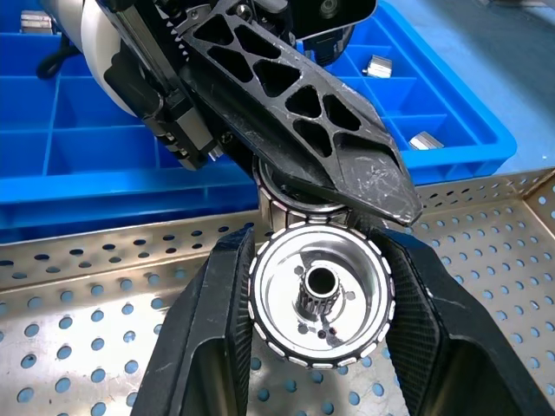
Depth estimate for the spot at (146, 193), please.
around 15.5 centimetres
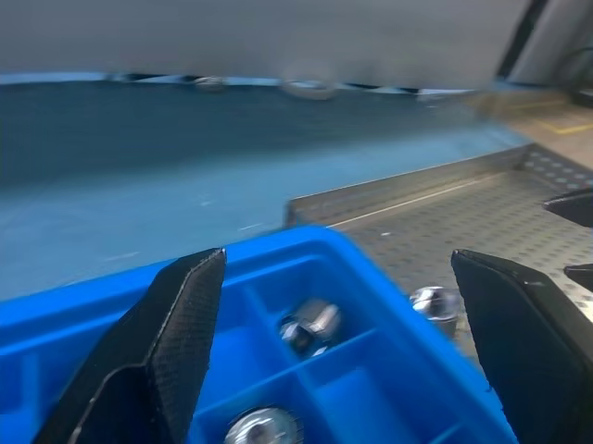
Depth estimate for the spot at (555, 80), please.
around 90.4 centimetres
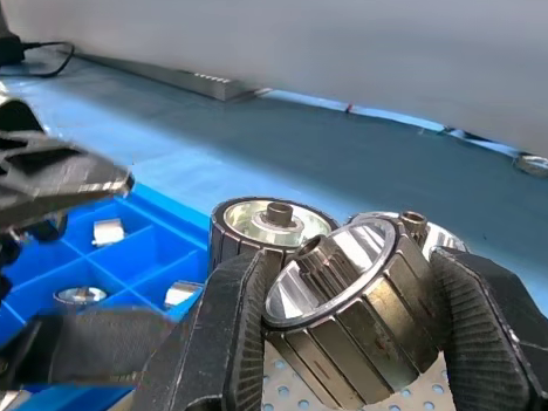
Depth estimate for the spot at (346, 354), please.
around 8.6 centimetres
